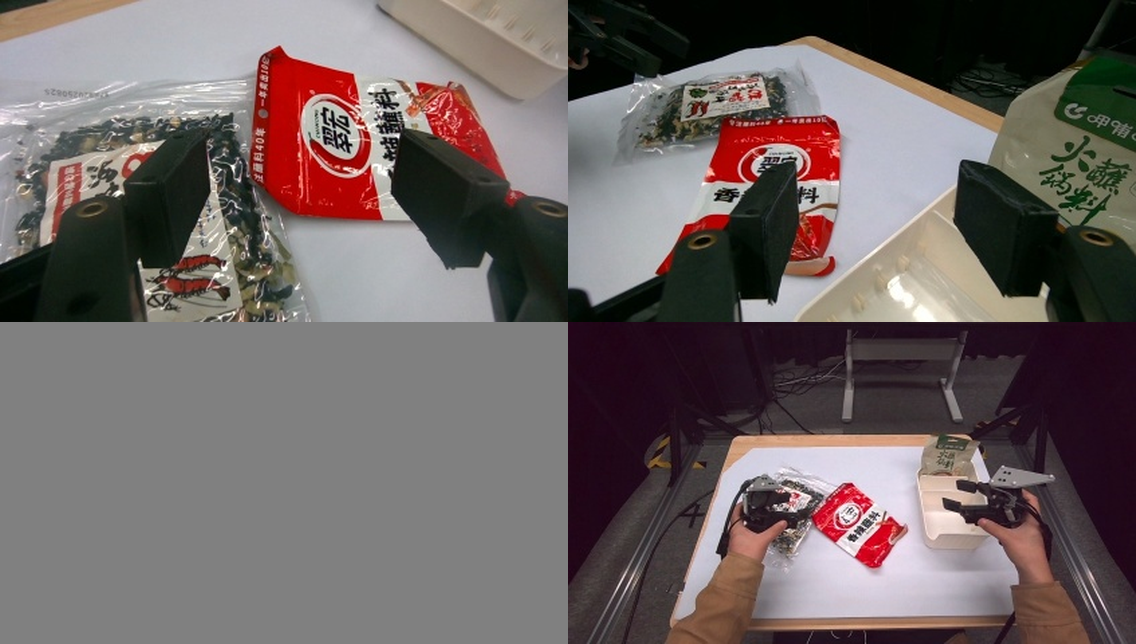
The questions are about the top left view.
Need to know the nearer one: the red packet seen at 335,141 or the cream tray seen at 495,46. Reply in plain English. Comparing the red packet seen at 335,141 and the cream tray seen at 495,46, the smaller distance from the camera belongs to the red packet.
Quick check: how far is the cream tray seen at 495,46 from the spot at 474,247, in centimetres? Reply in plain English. The cream tray seen at 495,46 and the spot at 474,247 are 29 centimetres apart.
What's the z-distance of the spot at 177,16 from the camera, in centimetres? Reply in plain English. The camera is separated from the spot at 177,16 by 31 centimetres.
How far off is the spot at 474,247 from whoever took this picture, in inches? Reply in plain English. Measured from the camera, the spot at 474,247 is 3 inches away.
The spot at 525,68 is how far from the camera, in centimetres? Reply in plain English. From the lens, the spot at 525,68 is about 28 centimetres away.
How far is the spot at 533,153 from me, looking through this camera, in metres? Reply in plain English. The camera sees the spot at 533,153 at a depth of 0.27 metres.
